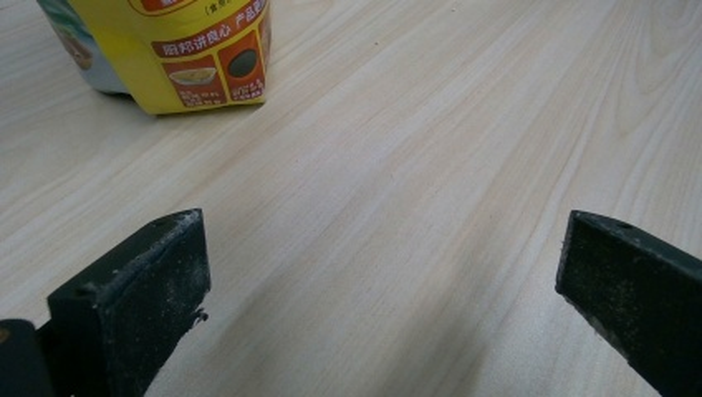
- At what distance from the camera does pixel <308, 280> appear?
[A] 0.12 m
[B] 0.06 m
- [A] 0.12 m
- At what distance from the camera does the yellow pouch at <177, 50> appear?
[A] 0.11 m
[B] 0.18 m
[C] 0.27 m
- [A] 0.11 m
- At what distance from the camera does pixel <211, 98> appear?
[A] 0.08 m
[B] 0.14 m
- [B] 0.14 m
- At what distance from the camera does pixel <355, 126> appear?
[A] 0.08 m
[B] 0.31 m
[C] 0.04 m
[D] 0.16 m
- [D] 0.16 m
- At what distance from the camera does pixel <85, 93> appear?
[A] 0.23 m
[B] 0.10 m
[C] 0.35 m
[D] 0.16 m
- [D] 0.16 m
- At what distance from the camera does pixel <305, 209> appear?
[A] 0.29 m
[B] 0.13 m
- [B] 0.13 m
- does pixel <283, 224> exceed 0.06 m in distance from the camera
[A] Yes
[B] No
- [A] Yes
